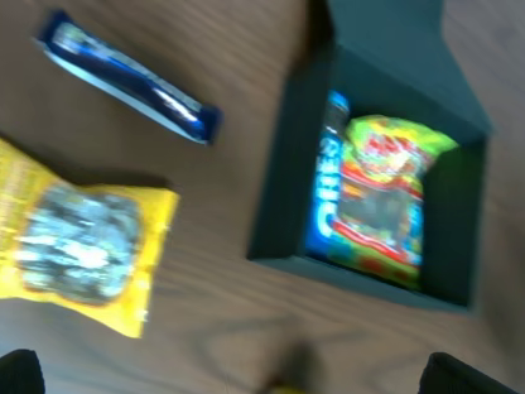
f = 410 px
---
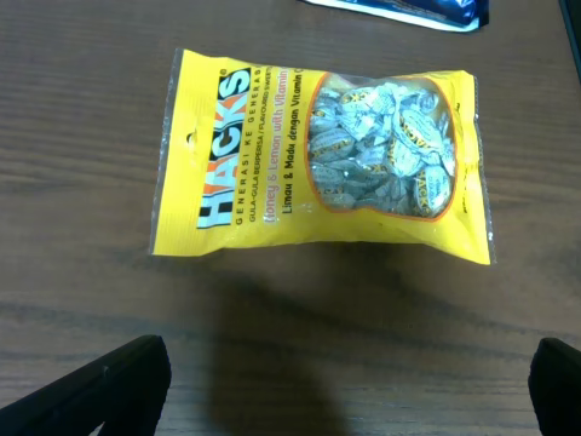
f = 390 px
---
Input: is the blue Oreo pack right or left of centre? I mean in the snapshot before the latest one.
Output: left
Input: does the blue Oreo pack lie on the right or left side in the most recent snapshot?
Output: right
